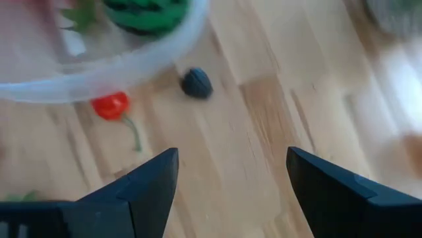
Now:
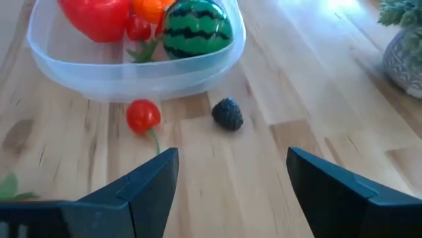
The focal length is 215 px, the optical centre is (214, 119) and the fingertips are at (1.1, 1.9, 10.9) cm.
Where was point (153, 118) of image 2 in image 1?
[122, 105]
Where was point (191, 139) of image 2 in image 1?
[165, 114]
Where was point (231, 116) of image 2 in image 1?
[200, 88]
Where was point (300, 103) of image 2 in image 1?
[270, 52]
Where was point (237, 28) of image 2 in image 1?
out of view
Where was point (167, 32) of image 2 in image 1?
[111, 6]
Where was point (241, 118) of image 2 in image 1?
[210, 86]
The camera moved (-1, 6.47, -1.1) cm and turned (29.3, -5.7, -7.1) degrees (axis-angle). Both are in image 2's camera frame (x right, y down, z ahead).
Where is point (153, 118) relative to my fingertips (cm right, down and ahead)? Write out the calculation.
Same point in image 1: (122, 105)
Lens distortion: small
With the camera's turn undone = (122, 105) rotated by (-29.3, 5.7, 7.1) degrees = (135, 209)
Shift in y = 209 - 118 = 91 px
Pixels from centre = 209 - 119 = 90 px
Depth = (focal length × move down - pixels from centre × move ahead) / shift = (215 × 6.47 - 90 × (-1.1)) / 91 = (1391.05 - (-99)) / 91 = 1490.05 / 91 = 16.4 cm
Right of the camera = (x - centre x) × depth / focal length = (153 - 214) × 16.4 / 215 = -4.7 cm
Down from the camera = (y - centre y) × depth / focal length = (118 - 119) × 16.4 / 215 = -0.1 cm
From the fingertips = (right, down, depth) - fingertips = (-4.7, -0.1, 16.4) - (1.1, 1.9, 10.9) = (-5.8, -2.0, 5.5) cm
Would the fingertips close on that exact spot? no
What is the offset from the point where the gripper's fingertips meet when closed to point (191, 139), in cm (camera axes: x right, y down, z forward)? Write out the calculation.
Same point in image 1: (165, 114)
Lens distortion: small
With the camera's turn undone = (165, 114) rotated by (-29.3, 5.7, 7.1) degrees = (177, 226)
Shift in y = 226 - 139 = 87 px
Pixels from centre = 226 - 119 = 107 px
Depth = (focal length × move down - pixels from centre × move ahead) / shift = (215 × 6.47 - 107 × (-1.1)) / 87 = (1391.05 - (-117.7)) / 87 = 1508.75 / 87 = 17.3 cm
Right of the camera = (x - centre x) × depth / focal length = (191 - 214) × 17.3 / 215 = -1.9 cm
Down from the camera = (y - centre y) × depth / focal length = (139 - 119) × 17.3 / 215 = 1.6 cm
From the fingertips = (right, down, depth) - fingertips = (-1.9, 1.6, 17.3) - (1.1, 1.9, 10.9) = (-3.0, -0.3, 6.4) cm
Would the fingertips close on that exact spot? no
